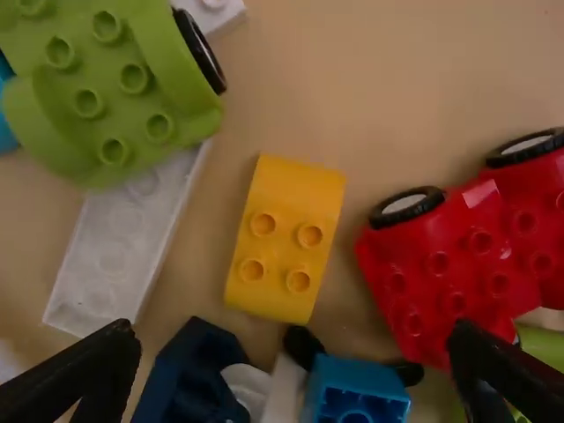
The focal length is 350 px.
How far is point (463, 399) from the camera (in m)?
0.088
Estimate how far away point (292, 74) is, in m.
0.131
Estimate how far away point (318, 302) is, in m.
0.145
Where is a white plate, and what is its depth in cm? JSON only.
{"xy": [124, 239], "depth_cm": 12.7}
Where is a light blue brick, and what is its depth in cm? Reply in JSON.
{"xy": [357, 391], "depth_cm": 11.3}
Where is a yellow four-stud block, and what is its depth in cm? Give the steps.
Location: (286, 239)
Opposite edges: (265, 318), (304, 162)
Size in pixels = sqrt((304 - 265)^2 + (318 - 162)^2) = 161 px
Actual size ≈ 5.8 cm
Depth = focal length * actual size / size in pixels = 350 * 5.8 / 161 = 12.6 cm
